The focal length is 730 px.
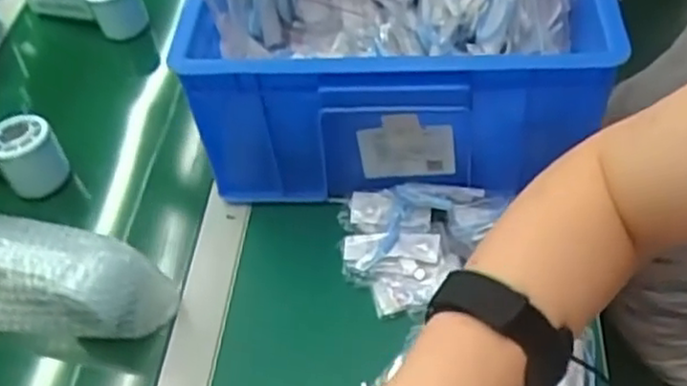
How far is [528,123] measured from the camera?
59.3 centimetres

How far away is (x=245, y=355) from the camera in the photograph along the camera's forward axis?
58.0 cm

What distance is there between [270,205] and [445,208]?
0.163 m

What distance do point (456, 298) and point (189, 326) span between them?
0.360 m

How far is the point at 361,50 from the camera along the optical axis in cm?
66.2

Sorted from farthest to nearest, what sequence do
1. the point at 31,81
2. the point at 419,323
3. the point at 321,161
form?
1. the point at 31,81
2. the point at 321,161
3. the point at 419,323

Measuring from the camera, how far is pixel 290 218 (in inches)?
25.78

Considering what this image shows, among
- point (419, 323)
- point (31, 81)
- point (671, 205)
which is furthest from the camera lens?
point (31, 81)

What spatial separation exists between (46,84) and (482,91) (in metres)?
0.604

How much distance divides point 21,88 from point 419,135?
0.580 meters

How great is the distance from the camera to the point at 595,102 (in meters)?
0.577

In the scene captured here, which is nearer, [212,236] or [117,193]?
[212,236]

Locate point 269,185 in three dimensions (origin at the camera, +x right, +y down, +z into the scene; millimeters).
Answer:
(-66, -7, 649)

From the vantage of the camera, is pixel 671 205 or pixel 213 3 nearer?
pixel 671 205

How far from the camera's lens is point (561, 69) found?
525 millimetres

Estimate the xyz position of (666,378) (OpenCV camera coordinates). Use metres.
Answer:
(0.575, 0.330, 1.275)

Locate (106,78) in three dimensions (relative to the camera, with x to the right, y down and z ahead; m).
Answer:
(-0.286, -0.138, 0.889)

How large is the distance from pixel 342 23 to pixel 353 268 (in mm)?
227

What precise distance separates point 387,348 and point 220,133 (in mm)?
221

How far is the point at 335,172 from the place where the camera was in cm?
63.6

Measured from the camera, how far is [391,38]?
66.1 cm

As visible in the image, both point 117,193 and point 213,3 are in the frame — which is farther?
point 117,193

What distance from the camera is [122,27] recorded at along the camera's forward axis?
0.831 m
